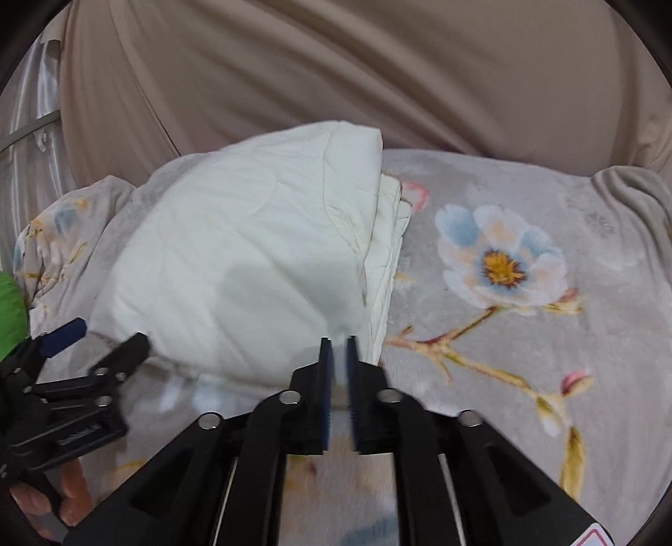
Looking through the camera, point (x=532, y=129) is about 30.8cm away.
The scene depth at point (x=458, y=423) is 6.3cm.
The image puts point (x=293, y=119) at a depth of 39.2cm.
